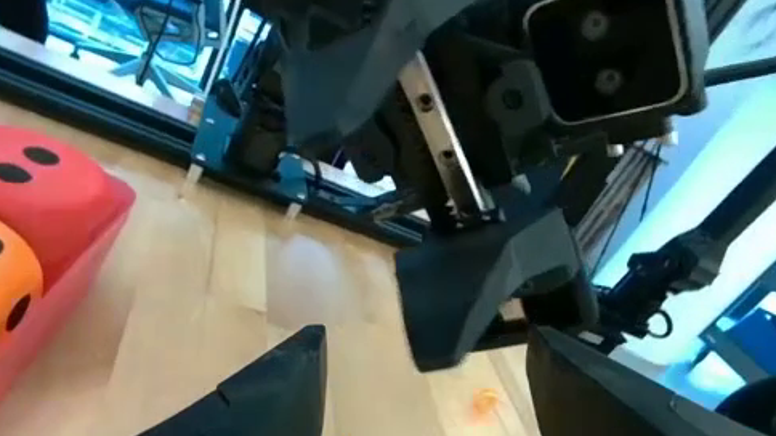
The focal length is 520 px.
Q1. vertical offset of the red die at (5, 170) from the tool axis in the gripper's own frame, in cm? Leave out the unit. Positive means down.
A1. -1.0

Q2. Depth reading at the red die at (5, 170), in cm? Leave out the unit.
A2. 25.3

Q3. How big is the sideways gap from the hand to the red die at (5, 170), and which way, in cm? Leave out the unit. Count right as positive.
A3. -19.3

